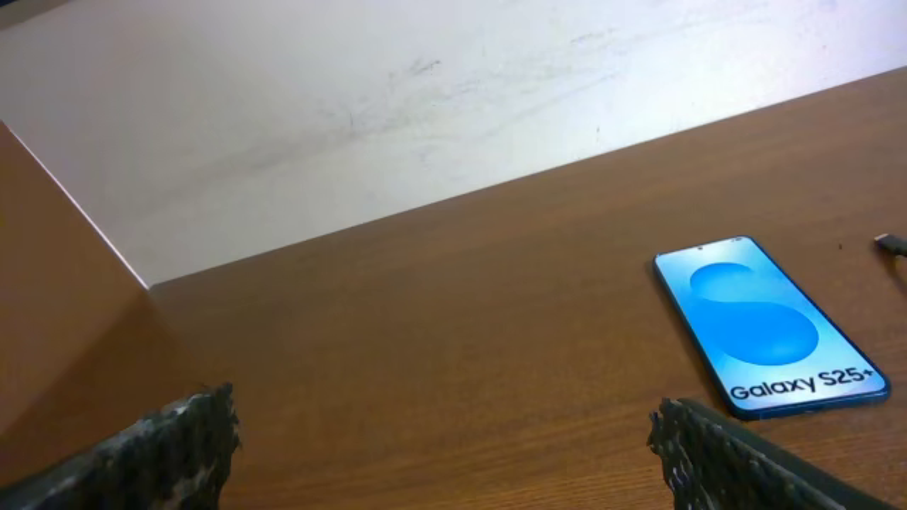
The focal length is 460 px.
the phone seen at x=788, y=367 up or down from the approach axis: down
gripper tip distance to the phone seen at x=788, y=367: 10 in
